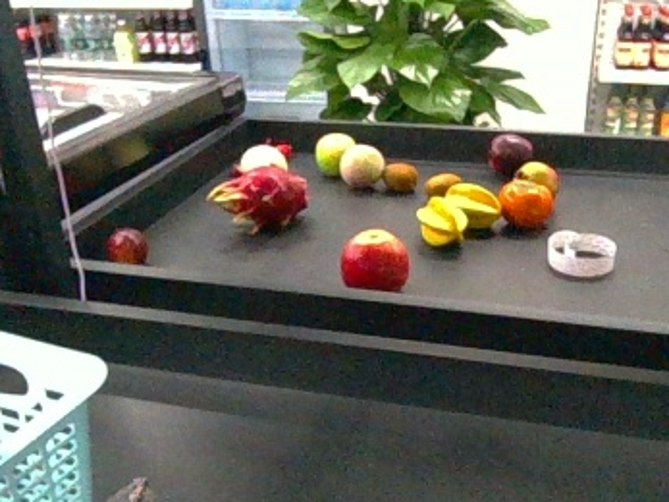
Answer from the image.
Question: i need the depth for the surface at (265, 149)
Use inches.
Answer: 54.6 inches.

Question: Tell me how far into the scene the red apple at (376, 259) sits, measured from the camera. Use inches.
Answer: 39.8 inches.

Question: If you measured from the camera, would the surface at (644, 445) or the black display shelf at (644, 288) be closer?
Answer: It looks like the surface at (644, 445) is nearer.

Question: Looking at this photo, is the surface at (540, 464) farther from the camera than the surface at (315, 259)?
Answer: no

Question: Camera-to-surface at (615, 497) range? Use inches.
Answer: I'd say 26.2 inches.

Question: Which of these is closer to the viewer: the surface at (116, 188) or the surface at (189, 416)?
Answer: The surface at (189, 416) is the nearer one.

